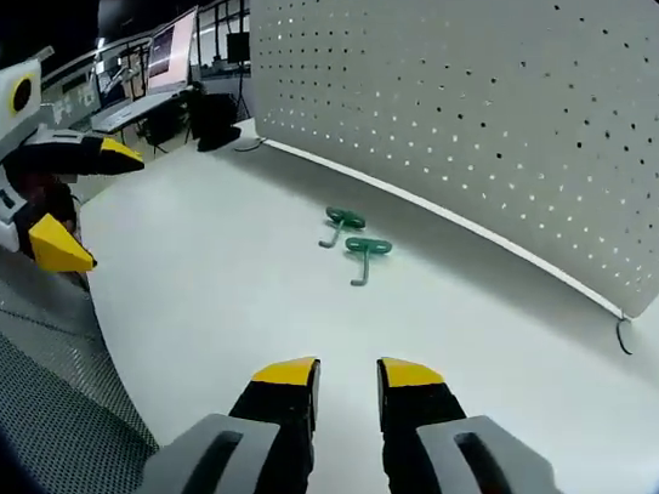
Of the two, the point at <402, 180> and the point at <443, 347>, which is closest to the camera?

point at <443, 347>

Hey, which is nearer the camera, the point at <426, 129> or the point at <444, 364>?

point at <444, 364>

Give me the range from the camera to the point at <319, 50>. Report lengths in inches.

10.7

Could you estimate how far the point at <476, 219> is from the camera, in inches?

10.6

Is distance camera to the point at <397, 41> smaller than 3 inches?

no

